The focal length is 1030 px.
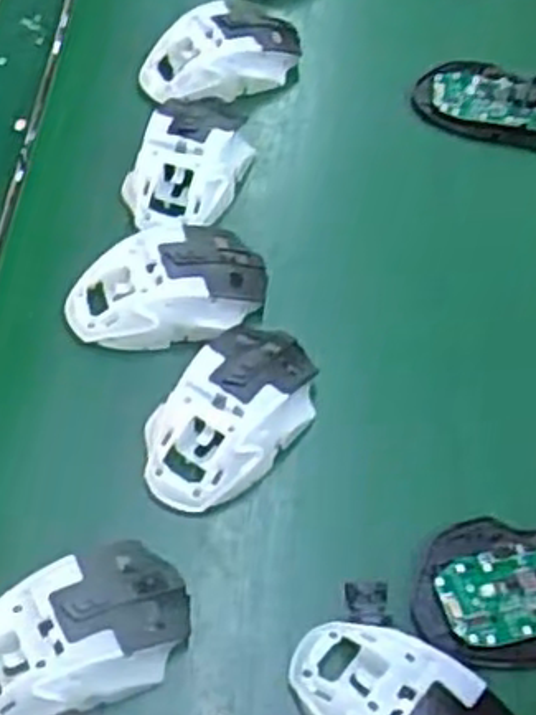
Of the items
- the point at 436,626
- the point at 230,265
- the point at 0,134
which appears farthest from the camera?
the point at 0,134

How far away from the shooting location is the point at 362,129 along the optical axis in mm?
694

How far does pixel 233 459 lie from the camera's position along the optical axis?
52.6 centimetres

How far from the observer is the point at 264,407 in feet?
1.743

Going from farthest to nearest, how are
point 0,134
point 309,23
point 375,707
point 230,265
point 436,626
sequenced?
point 309,23
point 0,134
point 230,265
point 436,626
point 375,707

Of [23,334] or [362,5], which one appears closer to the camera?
[23,334]

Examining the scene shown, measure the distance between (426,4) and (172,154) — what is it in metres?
0.274

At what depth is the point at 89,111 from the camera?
682mm

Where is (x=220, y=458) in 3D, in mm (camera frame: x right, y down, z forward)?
(-25, 52, 527)

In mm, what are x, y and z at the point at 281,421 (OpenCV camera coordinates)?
(7, 33, 537)

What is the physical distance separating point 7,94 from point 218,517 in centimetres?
34.1

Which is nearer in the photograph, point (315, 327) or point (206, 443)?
point (206, 443)

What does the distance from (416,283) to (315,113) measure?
135mm

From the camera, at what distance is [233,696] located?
0.480 metres

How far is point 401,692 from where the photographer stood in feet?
1.506

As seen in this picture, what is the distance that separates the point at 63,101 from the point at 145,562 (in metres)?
0.343

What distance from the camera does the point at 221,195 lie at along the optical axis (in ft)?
2.062

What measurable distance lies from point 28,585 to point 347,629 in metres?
0.150

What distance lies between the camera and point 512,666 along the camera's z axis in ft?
1.642

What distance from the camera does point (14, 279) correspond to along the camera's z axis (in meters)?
0.607

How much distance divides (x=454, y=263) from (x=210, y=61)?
0.209 metres

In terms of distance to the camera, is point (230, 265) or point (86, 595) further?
point (230, 265)

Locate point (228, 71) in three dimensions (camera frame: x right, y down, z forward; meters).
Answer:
(-0.026, -0.189, 0.675)
